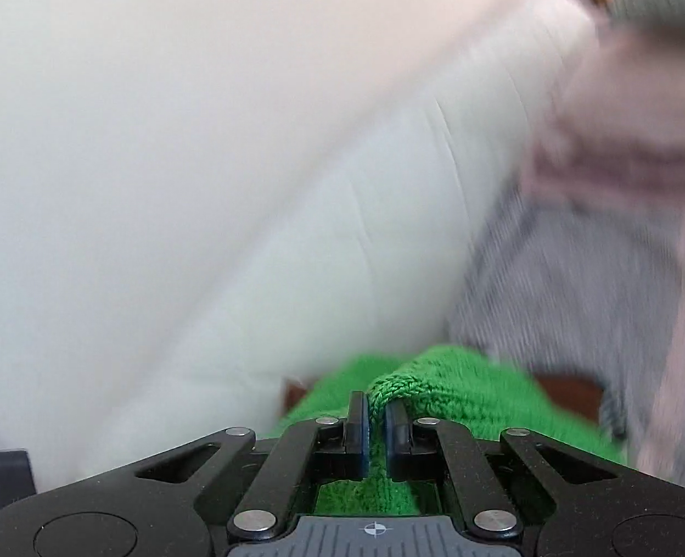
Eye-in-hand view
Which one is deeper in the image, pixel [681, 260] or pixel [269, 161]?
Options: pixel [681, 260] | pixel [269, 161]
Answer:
pixel [269, 161]
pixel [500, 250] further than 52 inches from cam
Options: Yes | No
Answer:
No
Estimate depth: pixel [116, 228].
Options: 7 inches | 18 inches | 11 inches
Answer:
18 inches
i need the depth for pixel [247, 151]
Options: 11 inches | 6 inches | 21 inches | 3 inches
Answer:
21 inches
